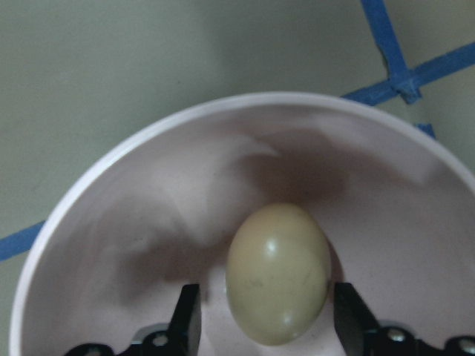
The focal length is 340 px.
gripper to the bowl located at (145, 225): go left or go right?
Left.
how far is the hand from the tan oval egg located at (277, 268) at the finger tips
About 1.4 in.
